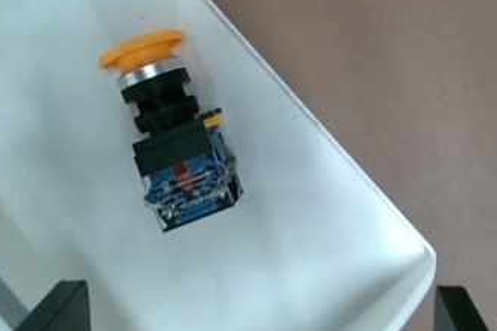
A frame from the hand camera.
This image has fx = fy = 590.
In the direction the gripper is pointing, how far off is the button at pixel <170, 137>?
a: 8.7 centimetres b: 31.6 centimetres c: 13.4 centimetres d: 20.6 centimetres
a

Would a 4.1 centimetres advance of the TCP along its approach vector fall short of the white drawer at pixel <318, 175>?
a: Yes b: No
a

To get the button at pixel <170, 137> straight ahead of the gripper, up or down in its camera view?
a: down b: up
b

